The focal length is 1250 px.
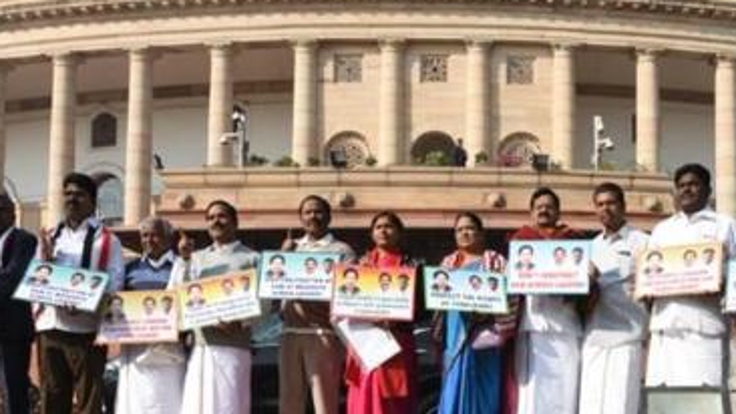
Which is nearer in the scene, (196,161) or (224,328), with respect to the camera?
(224,328)

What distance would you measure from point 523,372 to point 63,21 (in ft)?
123

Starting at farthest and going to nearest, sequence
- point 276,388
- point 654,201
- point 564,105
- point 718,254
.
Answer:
point 564,105 → point 654,201 → point 276,388 → point 718,254

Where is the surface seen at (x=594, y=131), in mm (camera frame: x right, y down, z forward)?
(8255, -2760, 45178)

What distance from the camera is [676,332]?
322 inches

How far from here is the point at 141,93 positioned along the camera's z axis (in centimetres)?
4282

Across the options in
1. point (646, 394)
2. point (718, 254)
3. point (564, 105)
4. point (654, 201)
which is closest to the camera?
point (646, 394)

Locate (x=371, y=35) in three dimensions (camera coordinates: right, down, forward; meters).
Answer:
(0.11, -5.66, 41.32)

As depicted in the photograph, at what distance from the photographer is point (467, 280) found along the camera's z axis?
345 inches

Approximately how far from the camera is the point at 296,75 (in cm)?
4208

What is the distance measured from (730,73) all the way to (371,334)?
35766 millimetres

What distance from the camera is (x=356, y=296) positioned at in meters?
8.87

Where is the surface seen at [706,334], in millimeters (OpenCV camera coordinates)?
(2251, 849, 8149)

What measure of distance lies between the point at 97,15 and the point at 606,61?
17.6 metres

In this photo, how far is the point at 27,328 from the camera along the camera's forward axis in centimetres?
982

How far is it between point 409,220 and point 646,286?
18.8 m

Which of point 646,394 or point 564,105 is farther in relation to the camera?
point 564,105

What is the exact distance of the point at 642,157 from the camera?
1612 inches

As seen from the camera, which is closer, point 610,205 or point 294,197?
point 610,205

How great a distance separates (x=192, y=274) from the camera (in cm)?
939

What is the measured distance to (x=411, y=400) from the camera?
8.83 meters

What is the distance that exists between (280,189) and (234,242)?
19420 mm

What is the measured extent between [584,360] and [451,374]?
0.95 m
